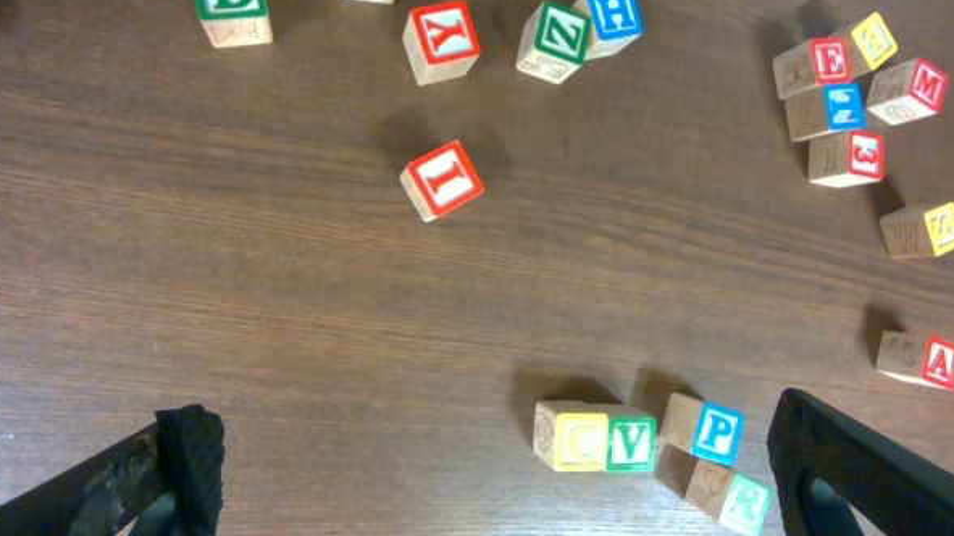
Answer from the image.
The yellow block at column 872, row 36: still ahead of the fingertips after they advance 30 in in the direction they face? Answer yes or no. no
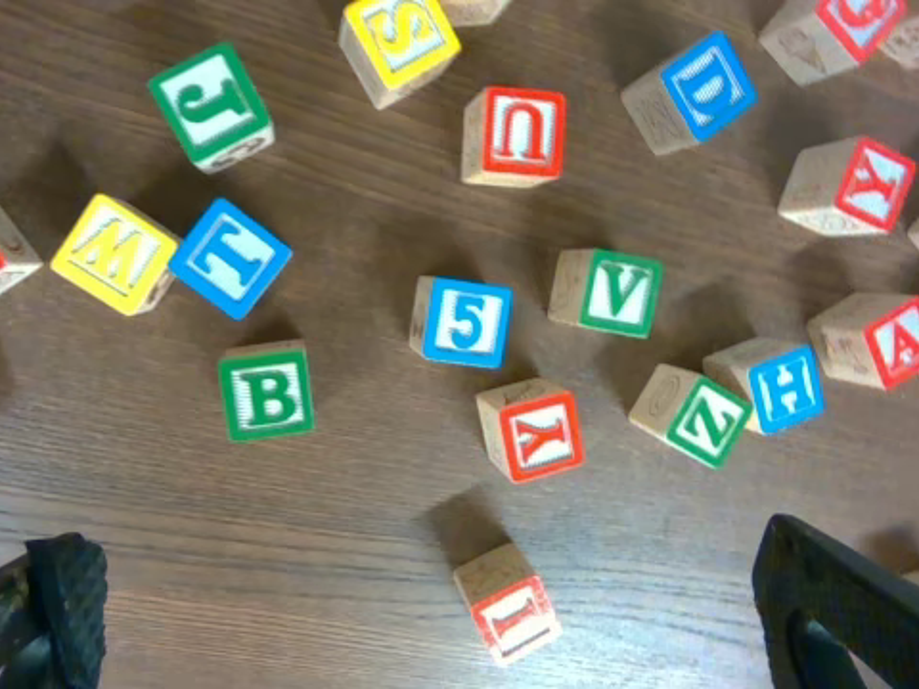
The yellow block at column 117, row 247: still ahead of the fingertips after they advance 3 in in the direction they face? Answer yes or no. yes
